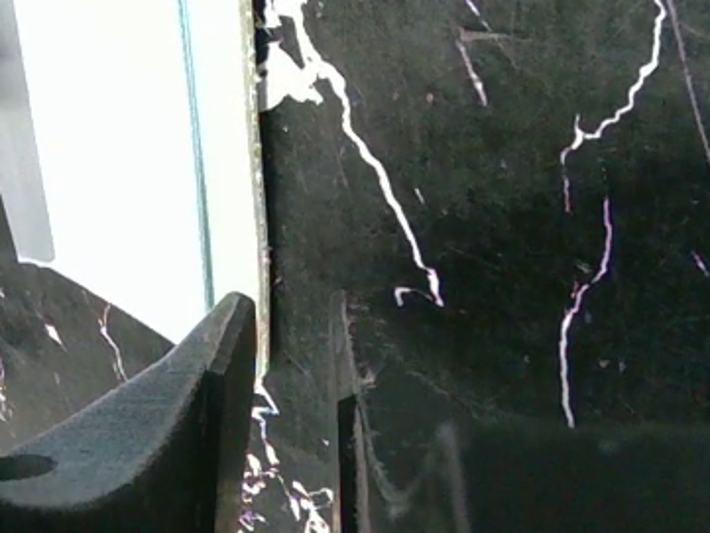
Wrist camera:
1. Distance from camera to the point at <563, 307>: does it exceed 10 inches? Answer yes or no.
no
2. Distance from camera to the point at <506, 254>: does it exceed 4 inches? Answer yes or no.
yes
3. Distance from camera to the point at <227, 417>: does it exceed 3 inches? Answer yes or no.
yes
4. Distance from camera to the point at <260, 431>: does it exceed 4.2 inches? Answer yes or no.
yes
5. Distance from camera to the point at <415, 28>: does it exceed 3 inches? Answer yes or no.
yes
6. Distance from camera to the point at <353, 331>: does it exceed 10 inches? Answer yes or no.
no
